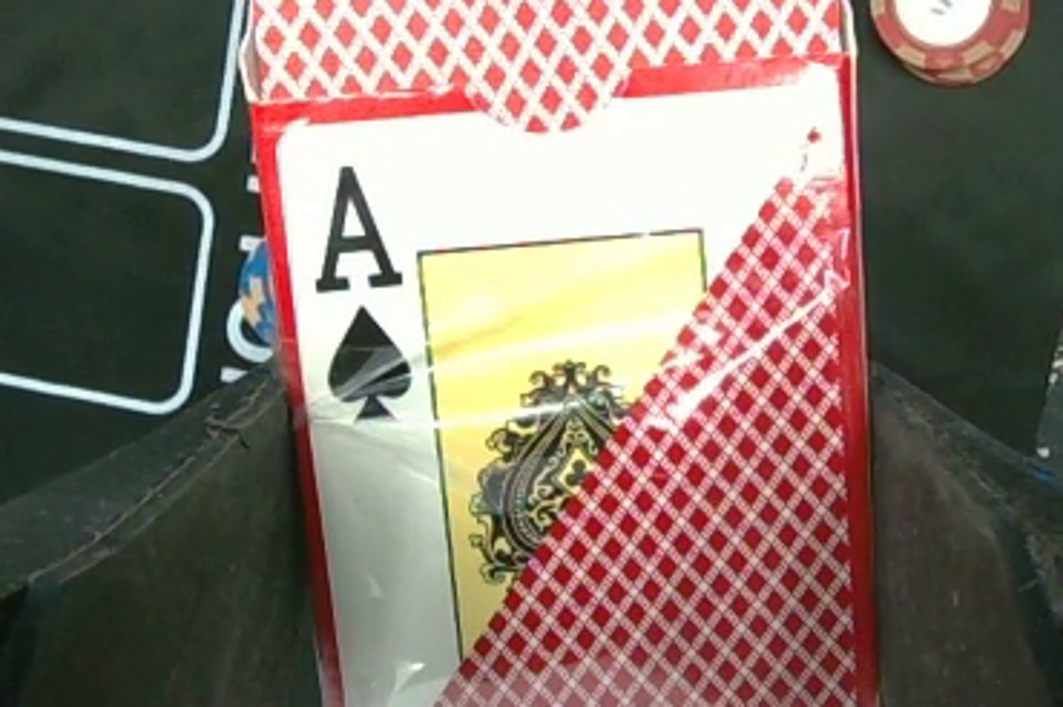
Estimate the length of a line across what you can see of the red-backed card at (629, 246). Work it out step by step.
Physical span ≈ 6.4 cm
Opposite edges: (274, 274), (856, 229)
Span in the image = √((856 − 274)² + (274 − 229)²) = 584 px
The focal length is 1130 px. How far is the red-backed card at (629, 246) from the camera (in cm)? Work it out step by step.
Depth = focal length × physical span ÷ span in the image = 1130 × 6.4 ÷ 584 = 12.4 cm
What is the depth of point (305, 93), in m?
0.121
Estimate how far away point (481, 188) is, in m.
0.122
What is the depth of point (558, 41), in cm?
12.2
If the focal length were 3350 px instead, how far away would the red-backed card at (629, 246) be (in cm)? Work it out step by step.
Depth = focal length × physical span ÷ span in the image = 3350 × 6.4 ÷ 584 = 36.7 cm
